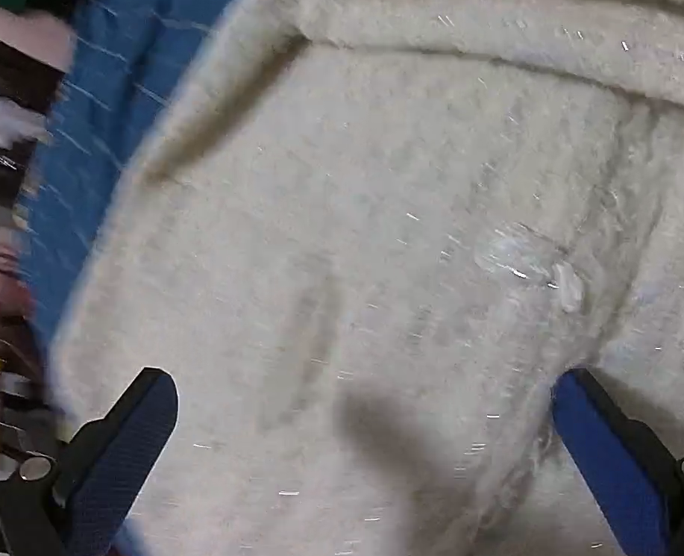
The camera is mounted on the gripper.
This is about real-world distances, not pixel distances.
- Next, the distance between the spot at (359, 134) and the spot at (395, 310).
- approx. 7.1 cm
- How much farther off is the spot at (497, 362) than the spot at (104, 495)?
- approx. 4.9 cm
- Depth-wise, the spot at (395, 310) or the spot at (525, 422): which comes first?
- the spot at (525, 422)
- Looking from the camera, how much further away is the spot at (359, 134) than the spot at (479, 333)?
- approx. 4.3 cm
- How far away from the viewer does the spot at (374, 211) sit?
- approx. 16.0 cm
- What is the direct line distance between the spot at (525, 422) and the spot at (104, 495)?
- approx. 10.2 cm
